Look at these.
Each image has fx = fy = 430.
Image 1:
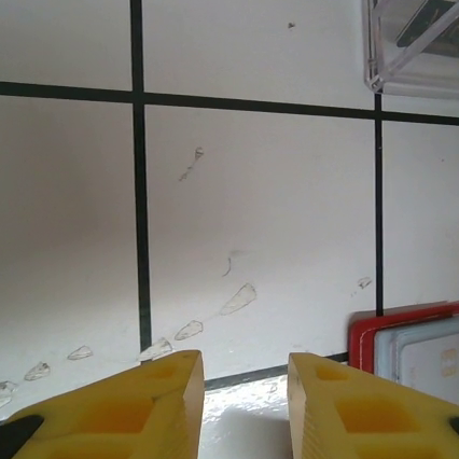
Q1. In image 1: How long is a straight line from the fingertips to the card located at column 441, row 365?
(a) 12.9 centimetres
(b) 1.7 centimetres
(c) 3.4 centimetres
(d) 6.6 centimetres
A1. (a)

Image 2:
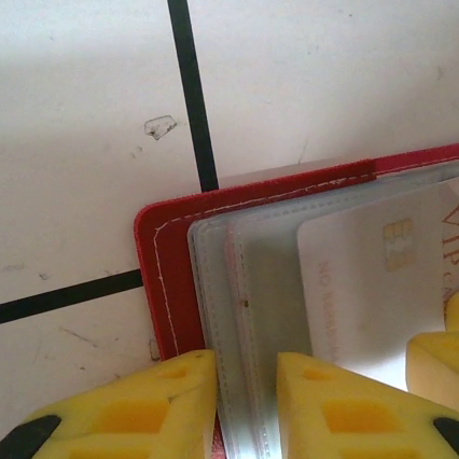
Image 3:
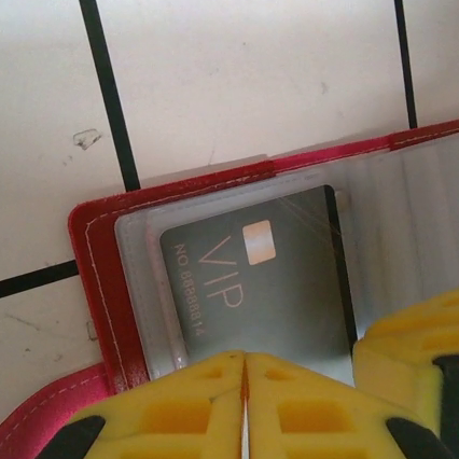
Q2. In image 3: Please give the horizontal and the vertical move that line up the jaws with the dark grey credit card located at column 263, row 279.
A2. right by 0.5 centimetres / up by 0.4 centimetres

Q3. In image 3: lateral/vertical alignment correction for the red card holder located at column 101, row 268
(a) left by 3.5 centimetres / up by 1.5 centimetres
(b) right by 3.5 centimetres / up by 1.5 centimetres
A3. (a)

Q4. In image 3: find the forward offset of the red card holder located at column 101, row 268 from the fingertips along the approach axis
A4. 1.8 centimetres

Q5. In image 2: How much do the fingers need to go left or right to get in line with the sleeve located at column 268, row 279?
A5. right by 0.5 centimetres

